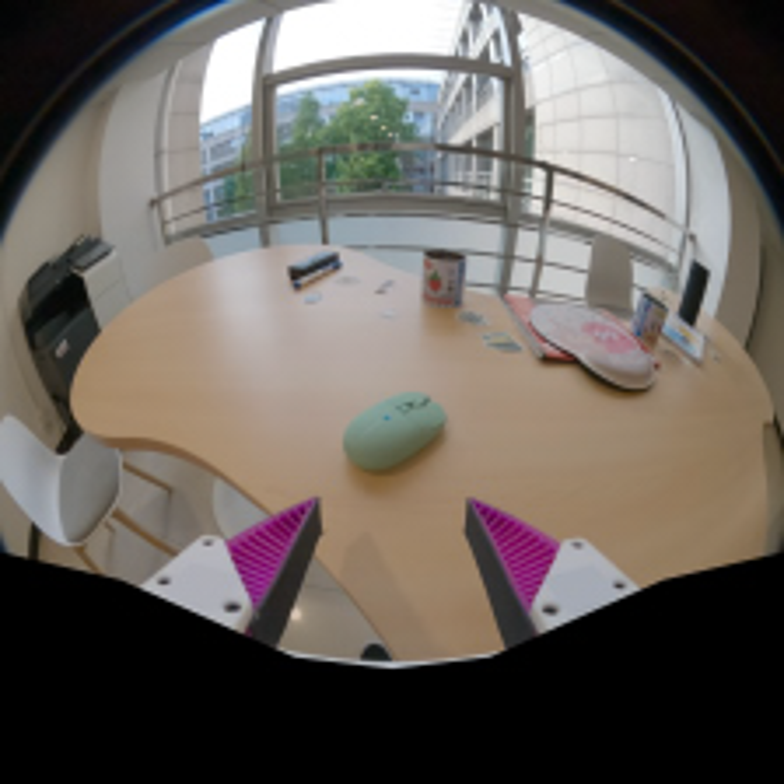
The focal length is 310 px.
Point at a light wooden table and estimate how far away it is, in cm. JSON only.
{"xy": [246, 369], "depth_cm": 36.7}
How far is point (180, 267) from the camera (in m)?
1.068
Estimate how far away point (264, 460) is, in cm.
26.2
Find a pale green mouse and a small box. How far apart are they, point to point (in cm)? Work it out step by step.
Pale green mouse: at (397, 428), depth ≈ 25.5 cm
Small box: at (442, 274), depth ≈ 45.2 cm
Offset across the image ≈ 22.6 cm
Depth offset = 45.2 − 25.5 = 19.7 cm
Distance = √(offset across the image² + depth offset²) = √(22.6² + 19.7²) = 30.0 cm
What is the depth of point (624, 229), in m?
1.327
